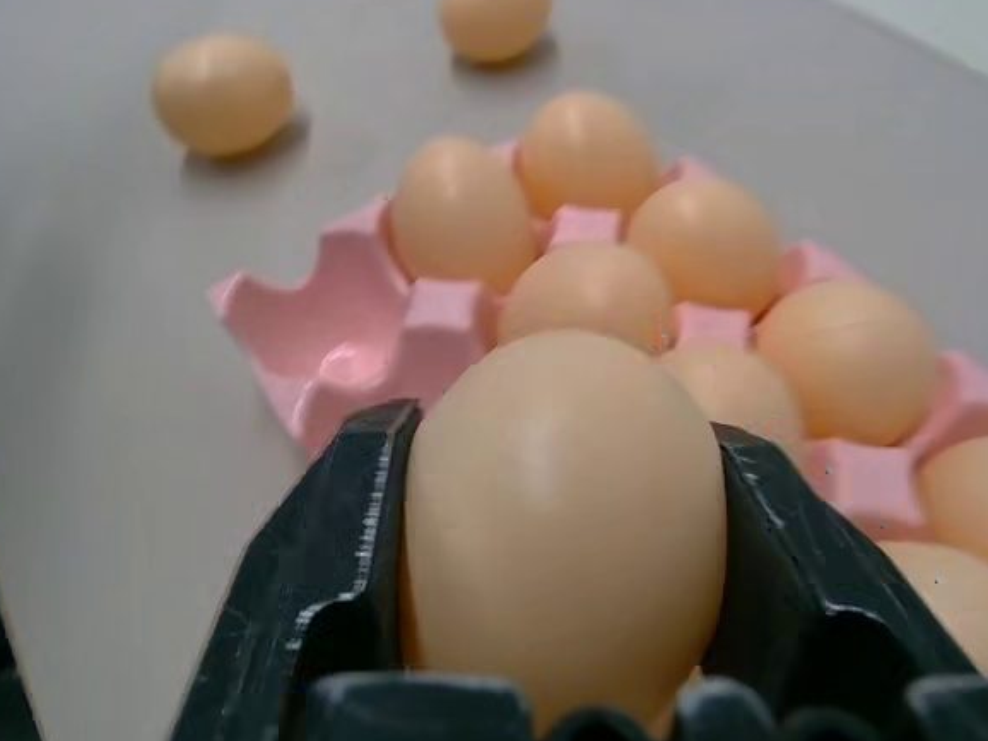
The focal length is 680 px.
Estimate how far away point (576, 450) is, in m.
0.068
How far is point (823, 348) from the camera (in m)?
0.151
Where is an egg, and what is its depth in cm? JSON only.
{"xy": [563, 519], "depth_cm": 6.5}
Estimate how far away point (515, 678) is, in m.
0.064
